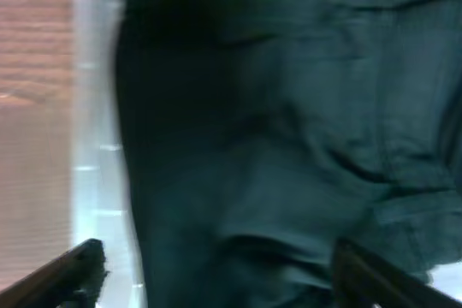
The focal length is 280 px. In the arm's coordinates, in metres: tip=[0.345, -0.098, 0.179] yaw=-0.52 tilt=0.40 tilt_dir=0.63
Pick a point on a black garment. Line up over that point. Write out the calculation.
Black garment: pixel (279, 154)
Where the gripper would land: (179, 172)
Error right in the picture ≈ 0.095 m
Error up in the picture ≈ 0.017 m
Picture right, in the arm's axes = (cos(yaw), sin(yaw)) = (cos(-0.52), sin(-0.52)) = (0.868, -0.497)
Picture up, in the arm's axes = (-sin(yaw), cos(yaw)) = (0.497, 0.868)
Move = error right × picture right + error up × picture up = 0.095 × (0.868, -0.497) + 0.017 × (0.497, 0.868) = (0.091, -0.032) m
New position = tip + move = (0.345, -0.098) + (0.091, -0.032) = (0.436, -0.130) m
Length of the move = √(0.091² + (-0.032)²) = 0.096 m
Lined up already (within 0.02 m)? 0.096 ≥ 0.02, so no
